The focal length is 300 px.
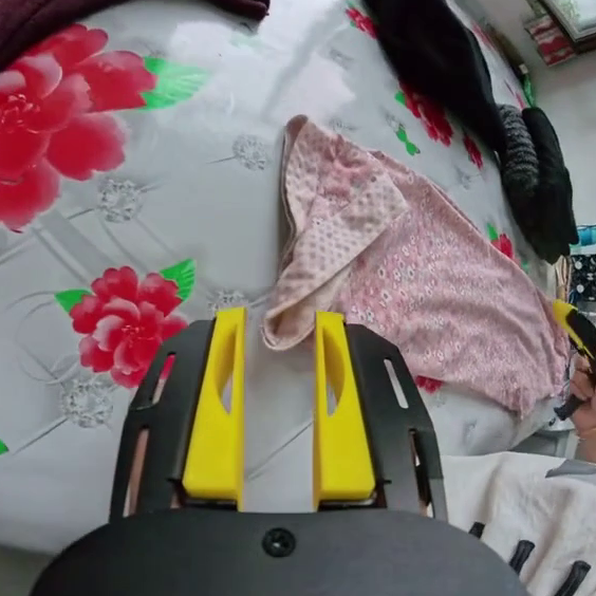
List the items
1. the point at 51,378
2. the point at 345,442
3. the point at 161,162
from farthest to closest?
the point at 161,162 → the point at 51,378 → the point at 345,442

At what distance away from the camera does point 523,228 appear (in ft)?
2.04

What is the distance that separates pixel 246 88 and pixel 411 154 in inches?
9.76

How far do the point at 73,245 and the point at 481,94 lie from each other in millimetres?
644

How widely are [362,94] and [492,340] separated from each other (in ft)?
1.42

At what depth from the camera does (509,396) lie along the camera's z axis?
0.48m

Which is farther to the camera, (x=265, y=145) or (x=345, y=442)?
(x=265, y=145)

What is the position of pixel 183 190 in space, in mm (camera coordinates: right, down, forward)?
(-86, -82, 207)

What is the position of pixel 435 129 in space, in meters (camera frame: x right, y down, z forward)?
(0.238, -0.290, 0.436)

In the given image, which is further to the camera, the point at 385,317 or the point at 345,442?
the point at 385,317

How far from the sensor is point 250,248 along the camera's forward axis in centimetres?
23.3

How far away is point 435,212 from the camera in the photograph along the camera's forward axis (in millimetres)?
370

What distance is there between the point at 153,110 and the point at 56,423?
244mm

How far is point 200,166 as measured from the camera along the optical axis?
215 mm

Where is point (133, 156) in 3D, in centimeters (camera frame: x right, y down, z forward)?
(-12.1, -10.7, 18.8)

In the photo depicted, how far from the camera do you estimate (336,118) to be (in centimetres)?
30.4

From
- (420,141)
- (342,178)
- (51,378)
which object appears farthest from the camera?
(420,141)

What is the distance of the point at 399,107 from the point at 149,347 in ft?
1.50

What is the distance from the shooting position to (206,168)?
0.22 m

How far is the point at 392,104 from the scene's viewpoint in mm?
374

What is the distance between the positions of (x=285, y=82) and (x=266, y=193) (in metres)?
0.14

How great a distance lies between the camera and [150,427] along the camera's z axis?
69 millimetres

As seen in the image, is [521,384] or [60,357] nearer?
[60,357]
